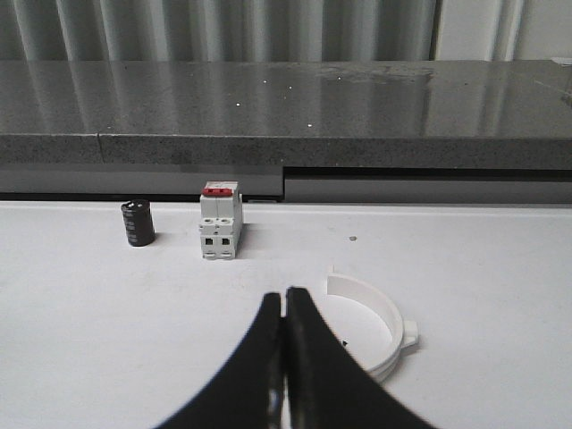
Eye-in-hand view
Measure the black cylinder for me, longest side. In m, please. About 0.052 m
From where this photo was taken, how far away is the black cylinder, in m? About 0.482 m
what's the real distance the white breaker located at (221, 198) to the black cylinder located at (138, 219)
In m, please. About 0.098 m
